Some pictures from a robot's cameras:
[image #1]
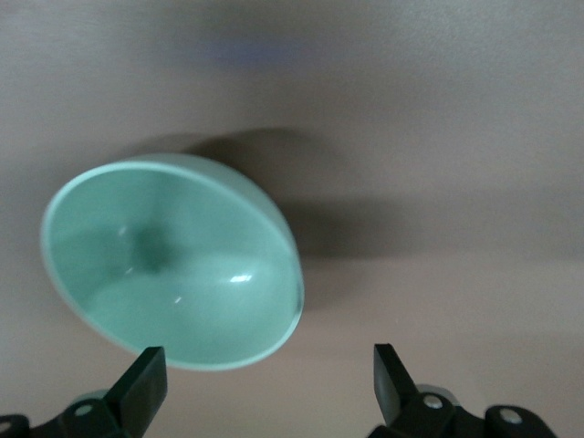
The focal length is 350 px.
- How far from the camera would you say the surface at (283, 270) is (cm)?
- Approx. 21.2 cm.
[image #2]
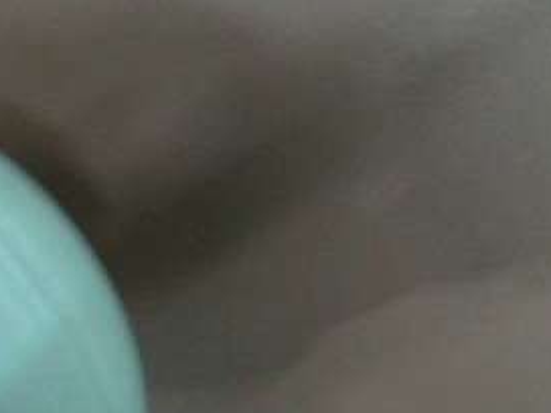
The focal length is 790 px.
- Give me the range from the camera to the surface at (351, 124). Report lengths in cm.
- Approx. 18.0 cm.
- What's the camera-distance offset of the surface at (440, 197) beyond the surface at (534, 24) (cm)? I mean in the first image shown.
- Approx. 4.7 cm.
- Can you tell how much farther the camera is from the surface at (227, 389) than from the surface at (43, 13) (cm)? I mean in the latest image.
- Approx. 4.0 cm.
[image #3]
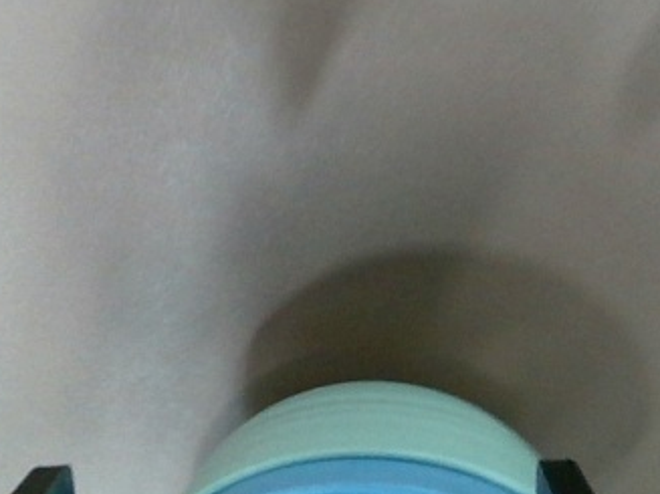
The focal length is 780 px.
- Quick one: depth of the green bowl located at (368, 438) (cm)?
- Approx. 20.5 cm.
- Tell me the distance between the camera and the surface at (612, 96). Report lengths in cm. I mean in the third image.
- Approx. 20.5 cm.
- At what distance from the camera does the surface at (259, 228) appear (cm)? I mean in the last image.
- Approx. 23.9 cm.
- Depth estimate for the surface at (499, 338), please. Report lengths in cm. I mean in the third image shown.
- Approx. 25.2 cm.
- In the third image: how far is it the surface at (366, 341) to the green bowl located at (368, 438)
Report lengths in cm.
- Approx. 5.7 cm.
